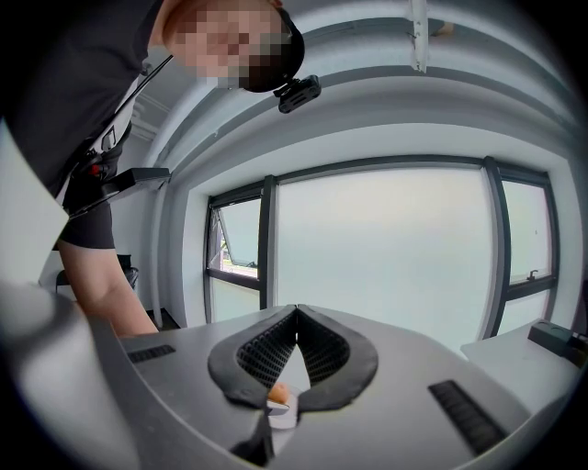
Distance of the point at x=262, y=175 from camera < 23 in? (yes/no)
No
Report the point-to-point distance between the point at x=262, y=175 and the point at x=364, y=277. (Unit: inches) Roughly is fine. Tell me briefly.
That's roughly 41 in.
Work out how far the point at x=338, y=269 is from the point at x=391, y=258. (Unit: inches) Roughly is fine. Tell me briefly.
13 in or so.
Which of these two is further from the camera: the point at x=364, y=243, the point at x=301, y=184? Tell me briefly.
The point at x=301, y=184 is farther.
